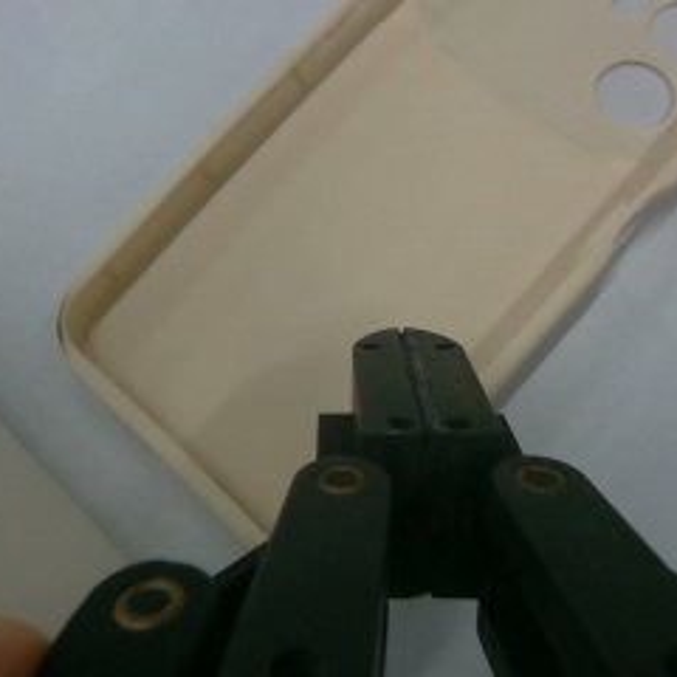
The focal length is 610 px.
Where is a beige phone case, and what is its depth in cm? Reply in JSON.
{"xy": [416, 193], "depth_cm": 14.0}
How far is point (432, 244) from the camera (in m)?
0.137
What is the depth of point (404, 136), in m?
0.143
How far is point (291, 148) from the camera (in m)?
0.145
